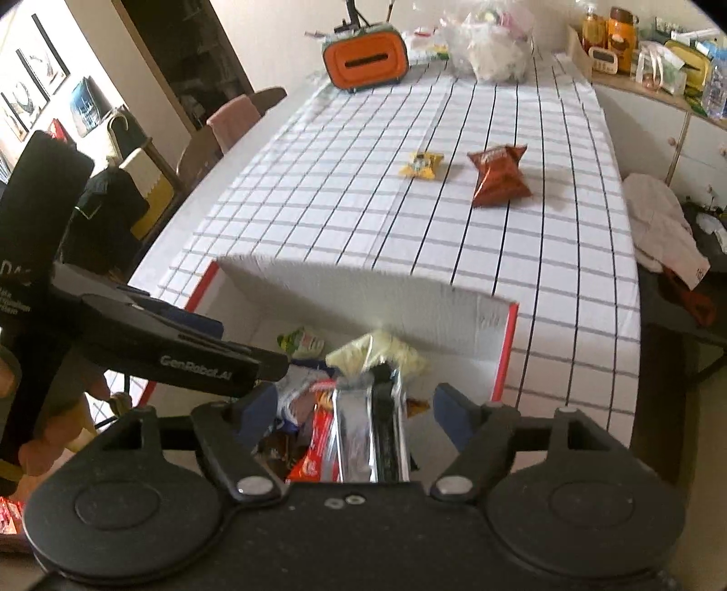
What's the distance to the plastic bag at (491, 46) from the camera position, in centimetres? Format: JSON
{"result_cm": 50.1}
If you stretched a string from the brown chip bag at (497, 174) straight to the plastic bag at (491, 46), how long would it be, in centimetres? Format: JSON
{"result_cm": 41.1}
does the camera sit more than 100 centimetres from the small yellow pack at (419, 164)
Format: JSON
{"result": false}
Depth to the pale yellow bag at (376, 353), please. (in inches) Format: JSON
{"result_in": 11.1}
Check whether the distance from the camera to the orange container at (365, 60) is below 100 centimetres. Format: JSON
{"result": true}
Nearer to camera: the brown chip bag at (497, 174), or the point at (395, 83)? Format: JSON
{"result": "brown chip bag at (497, 174)"}
